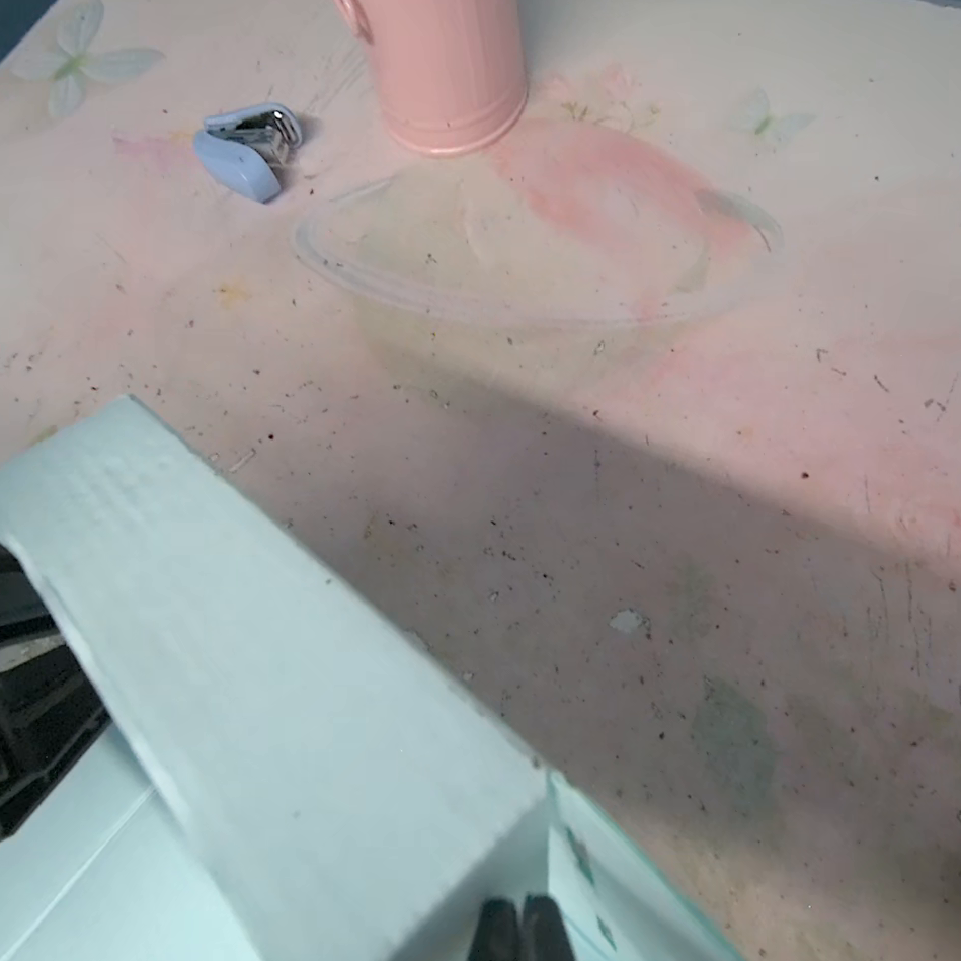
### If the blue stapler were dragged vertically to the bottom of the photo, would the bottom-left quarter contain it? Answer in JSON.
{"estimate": "yes"}

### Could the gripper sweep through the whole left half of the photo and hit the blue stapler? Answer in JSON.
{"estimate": "yes"}

